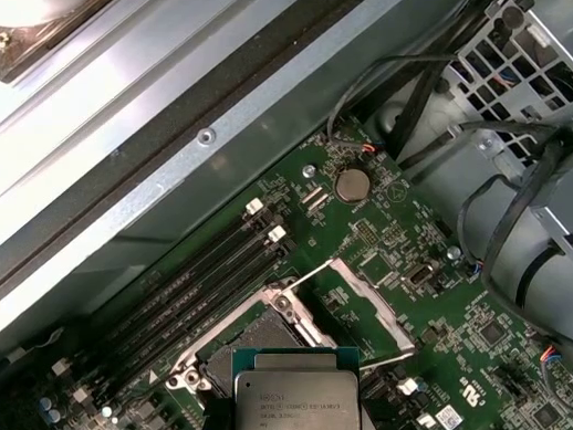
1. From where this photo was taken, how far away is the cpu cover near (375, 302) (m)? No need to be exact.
roughly 0.24 m
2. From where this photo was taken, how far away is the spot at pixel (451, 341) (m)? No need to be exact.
roughly 0.27 m
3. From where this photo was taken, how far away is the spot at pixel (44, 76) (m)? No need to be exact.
roughly 0.29 m
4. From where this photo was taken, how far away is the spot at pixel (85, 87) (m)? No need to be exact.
roughly 0.29 m
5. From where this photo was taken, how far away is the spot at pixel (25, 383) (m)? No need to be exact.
roughly 0.26 m
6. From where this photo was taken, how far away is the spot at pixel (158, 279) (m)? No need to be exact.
roughly 0.26 m
